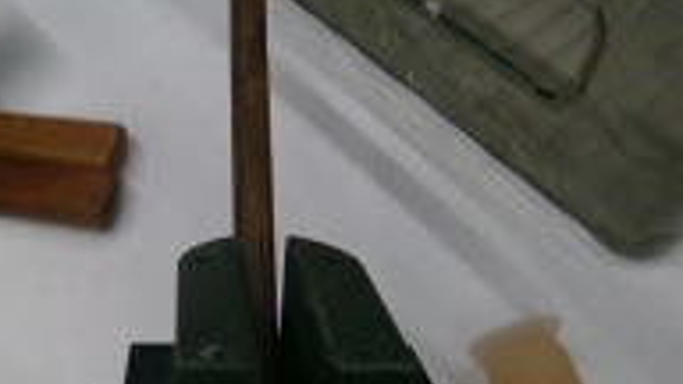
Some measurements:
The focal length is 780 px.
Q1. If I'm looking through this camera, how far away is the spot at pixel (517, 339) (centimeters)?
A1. 17.8 centimeters.

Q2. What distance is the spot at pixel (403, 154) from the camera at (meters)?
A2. 0.222 meters.

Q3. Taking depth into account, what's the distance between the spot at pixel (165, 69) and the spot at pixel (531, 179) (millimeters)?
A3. 111 millimeters.

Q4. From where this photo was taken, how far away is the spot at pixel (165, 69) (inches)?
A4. 9.3 inches.

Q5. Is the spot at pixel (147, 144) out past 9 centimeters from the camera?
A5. Yes.

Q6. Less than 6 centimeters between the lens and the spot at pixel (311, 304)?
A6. No.

